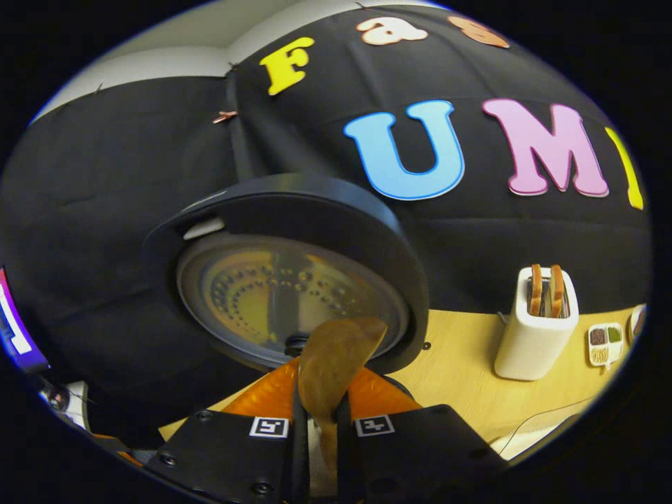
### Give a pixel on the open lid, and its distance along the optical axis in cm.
x=289, y=294, 15.3 centimeters

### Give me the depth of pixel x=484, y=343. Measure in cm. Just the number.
39.8

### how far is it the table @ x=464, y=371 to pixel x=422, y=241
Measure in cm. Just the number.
39.6

